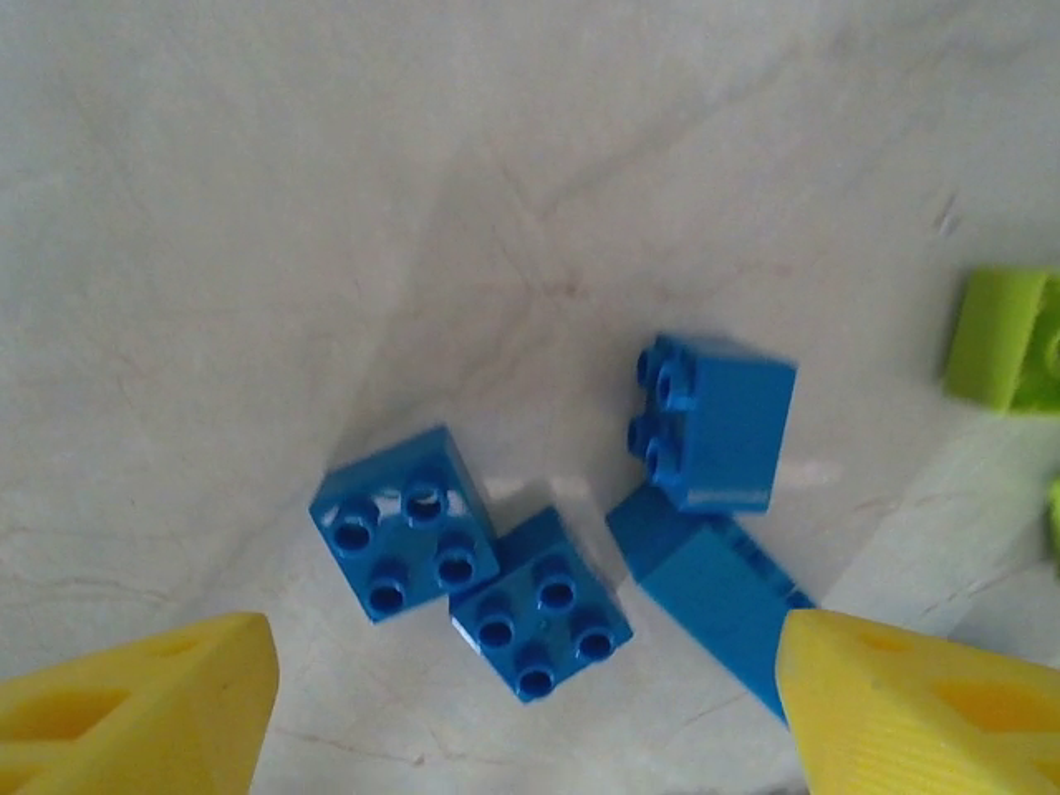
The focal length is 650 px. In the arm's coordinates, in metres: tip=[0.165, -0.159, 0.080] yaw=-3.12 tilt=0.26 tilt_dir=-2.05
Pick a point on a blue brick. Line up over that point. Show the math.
Blue brick: at (403, 522)
Where the gripper would land: (489, 483)
Error right in the picture ≈ -0.020 m
Error up in the picture ≈ -0.001 m
Picture right, in the arm's axes = (cos(yaw), sin(yaw)) = (cos(-3.12), sin(-3.12)) = (-1.000, -0.022)
Picture up, in the arm's axes = (-sin(yaw), cos(yaw)) = (0.022, -1.000)
Move = error right × picture right + error up × picture up = -0.020 × (-1.000, -0.022) + (-0.001) × (0.022, -1.000) = (0.020, 0.001) m
Target = tip + move = (0.165, -0.159) + (0.020, 0.001) = (0.185, -0.158) m
Length of the move = √(0.020² + 0.001²) = 0.02002 m
Lined up already (within 0.02 m)? 0.02002 ≥ 0.02, so no
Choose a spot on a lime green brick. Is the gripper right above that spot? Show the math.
Lime green brick: at (1002, 365)
Where the gripper would land: (489, 483)
Error right in the picture ≈ 0.111 m
Error up in the picture ≈ 0.031 m
Picture right, in the arm's axes = (cos(yaw), sin(yaw)) = (cos(-3.12), sin(-3.12)) = (-1.000, -0.022)
Picture up, in the arm's axes = (-sin(yaw), cos(yaw)) = (0.022, -1.000)
Move = error right × picture right + error up × picture up = 0.111 × (-1.000, -0.022) + 0.031 × (0.022, -1.000) = (-0.110, -0.033) m
Target = tip + move = (0.165, -0.159) + (-0.110, -0.033) = (0.055, -0.192) m
Length of the move = √((-0.110)² + (-0.033)²) = 0.115 m
Lined up (within 0.02 m)? 0.115 ≥ 0.02, so no
